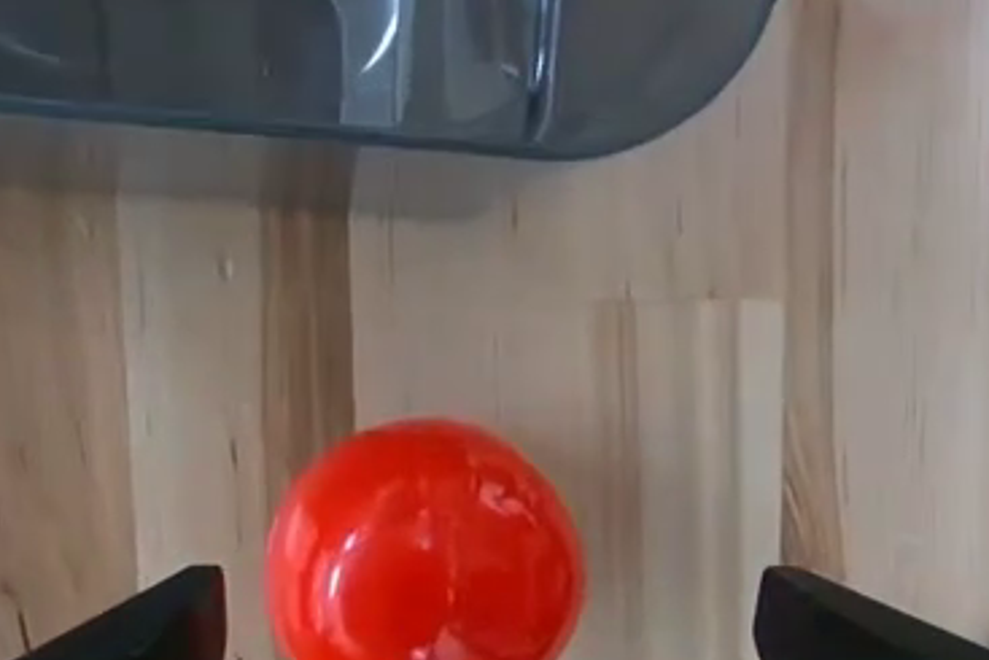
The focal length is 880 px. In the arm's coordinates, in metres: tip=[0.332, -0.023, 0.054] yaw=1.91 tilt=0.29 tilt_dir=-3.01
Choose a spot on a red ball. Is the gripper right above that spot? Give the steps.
Red ball: at (424, 575)
Spot straight below the gripper: (485, 568)
Offset right in the picture ~ -0.010 m
Offset up in the picture ~ -0.001 m
Picture right, in the arm's axes = (cos(yaw), sin(yaw)) = (cos(1.91), sin(1.91)) = (-0.333, 0.943)
Picture up, in the arm's axes = (-sin(yaw), cos(yaw)) = (-0.943, -0.333)
Move = offset right * picture right + offset up * picture up = -0.010 * (-0.333, 0.943) + (-0.001) * (-0.943, -0.333) = (0.004, -0.009) m
New position = tip + move = (0.332, -0.023) + (0.004, -0.009) = (0.336, -0.032) m
Distance to move = sqrt(0.004**2 + (-0.009)**2) = 0.010 m
Lined up (within 0.02 m)? 0.010 < 0.02, so yes
